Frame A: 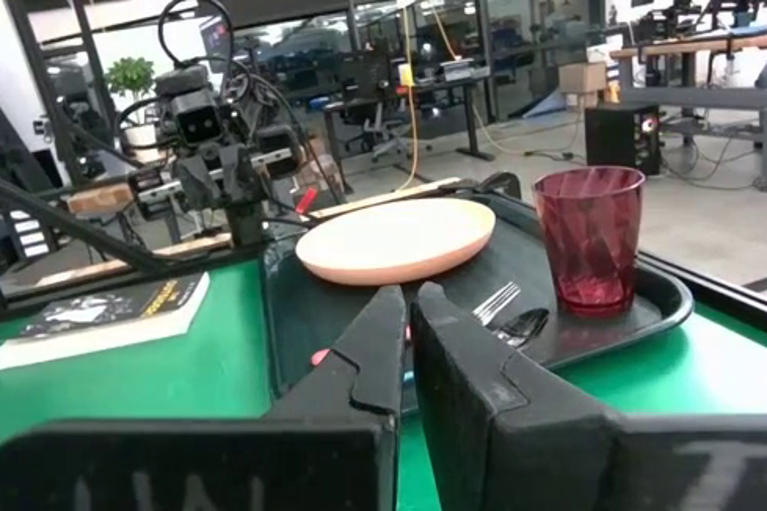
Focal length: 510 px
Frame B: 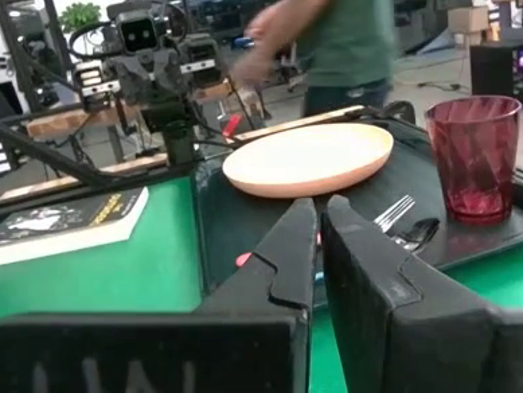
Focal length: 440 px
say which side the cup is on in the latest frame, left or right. right
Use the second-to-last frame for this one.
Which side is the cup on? right
